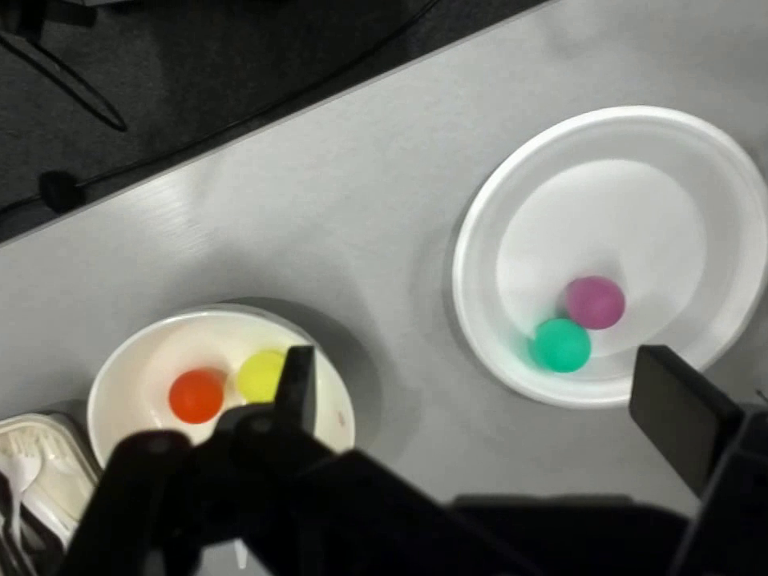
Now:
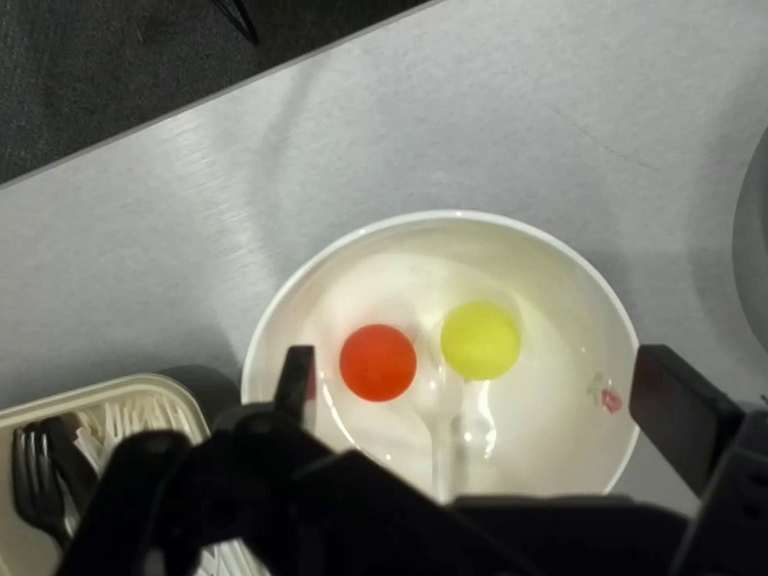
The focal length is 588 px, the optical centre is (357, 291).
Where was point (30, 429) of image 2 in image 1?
out of view
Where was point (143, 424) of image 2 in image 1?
[40, 444]
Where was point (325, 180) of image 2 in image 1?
[154, 271]
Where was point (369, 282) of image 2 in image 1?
[188, 341]
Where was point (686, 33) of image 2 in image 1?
[388, 169]
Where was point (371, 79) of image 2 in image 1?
[177, 204]
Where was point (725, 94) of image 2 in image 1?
[421, 206]
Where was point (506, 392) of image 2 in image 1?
hidden
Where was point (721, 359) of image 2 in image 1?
[447, 378]
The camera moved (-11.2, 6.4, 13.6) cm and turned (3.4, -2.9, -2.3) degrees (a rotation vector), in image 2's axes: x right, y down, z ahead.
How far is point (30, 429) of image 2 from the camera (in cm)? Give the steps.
Same point in image 1: out of view, so can't triangulate
Estimated depth ≈ 33.6 cm
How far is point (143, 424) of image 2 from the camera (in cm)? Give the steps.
Same point in image 1: (40, 444)
Lens distortion: small
Corrected for the turn = (40, 444) rotated by (-3.4, 2.9, 2.3) degrees = (66, 465)
Parallax in x = 66 − 143 = -77 px
Pixels from centre = 66 − 357 = -291 px
Depth = (focal length × move right − pixels from centre × move ahead) / parallax = (588 × (-11.2) − (-291) × 13.6) / (-77) = (-6585.6 − (-3957.6)) / (-77) = -2628 / (-77) = 34.1 cm
